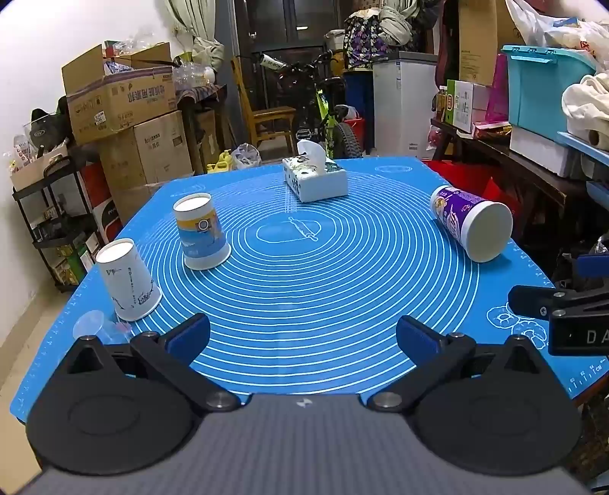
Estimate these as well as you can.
i need the depth for the surface at (387, 118) 6 feet
depth from camera for the surface at (267, 64) 4 feet
Check whether the distance from the camera to the surface at (205, 37) exceeds 10 feet. no
